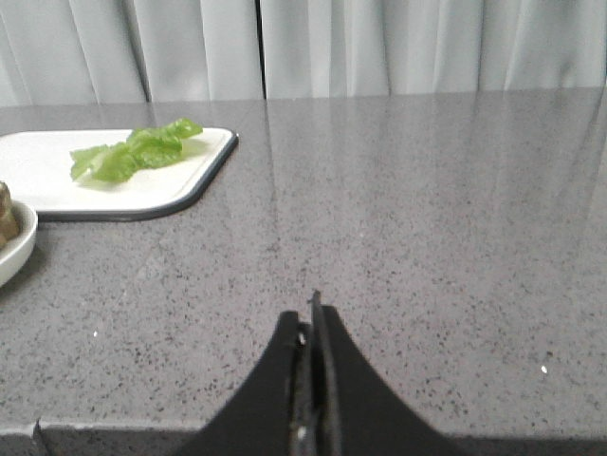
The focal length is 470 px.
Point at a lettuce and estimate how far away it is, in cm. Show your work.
Pixel: (150, 147)
Edges: (71, 175), (202, 130)
Apparent size = √((202 − 71)² + (175 − 130)²) = 139 px
True size ≈ 13.6 cm
Depth = focal length × true size / apparent size = 470 × 13.6 / 139 = 46.0 cm
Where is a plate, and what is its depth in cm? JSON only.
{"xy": [17, 249], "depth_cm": 29.7}
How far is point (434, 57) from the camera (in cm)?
71.0
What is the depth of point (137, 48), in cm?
75.6
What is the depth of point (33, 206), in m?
0.395
